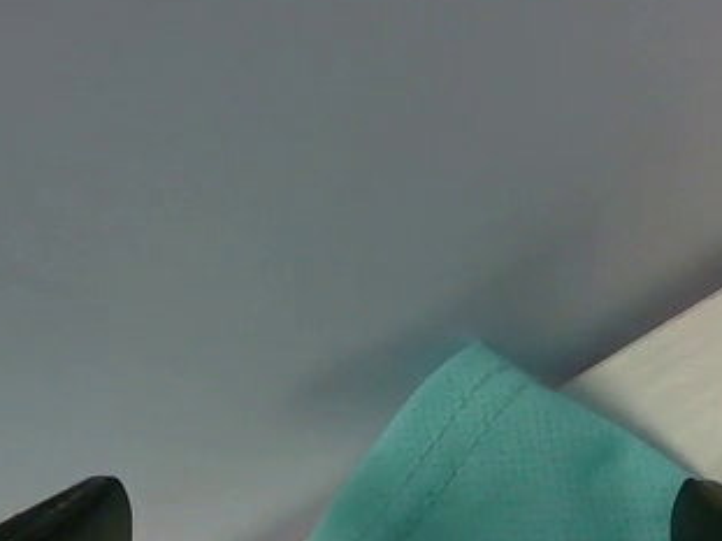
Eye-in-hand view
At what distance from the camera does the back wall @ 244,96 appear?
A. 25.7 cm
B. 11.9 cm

B

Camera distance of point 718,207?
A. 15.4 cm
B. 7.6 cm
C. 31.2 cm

A

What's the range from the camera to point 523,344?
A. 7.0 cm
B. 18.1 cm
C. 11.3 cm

B

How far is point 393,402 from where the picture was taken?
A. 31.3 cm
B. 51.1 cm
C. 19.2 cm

C

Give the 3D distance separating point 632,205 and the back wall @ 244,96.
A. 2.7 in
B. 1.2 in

A

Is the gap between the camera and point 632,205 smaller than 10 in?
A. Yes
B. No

A

